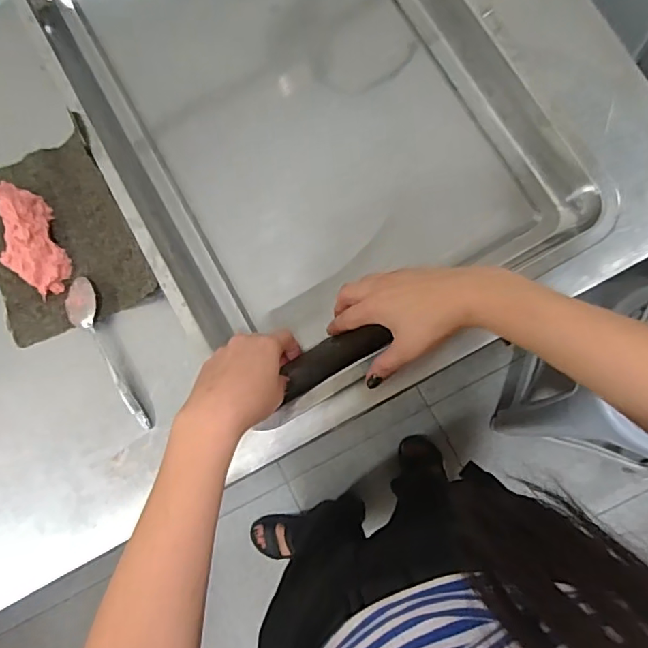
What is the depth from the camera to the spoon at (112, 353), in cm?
53.3
